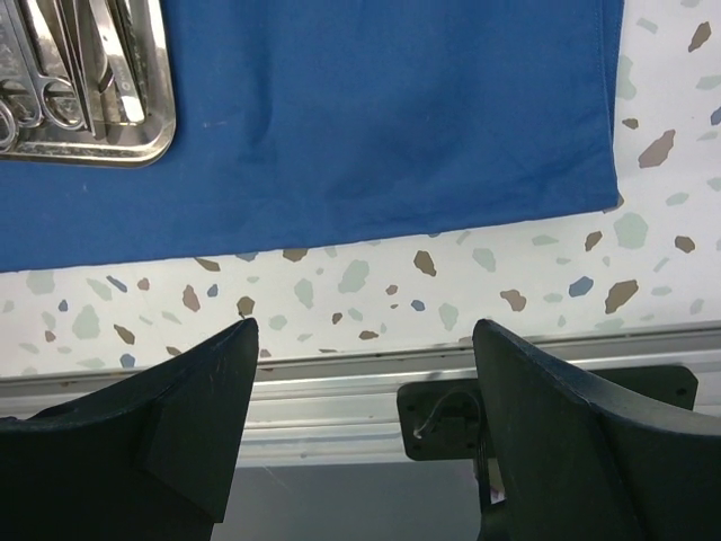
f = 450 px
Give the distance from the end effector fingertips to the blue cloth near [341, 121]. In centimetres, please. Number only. 13.3
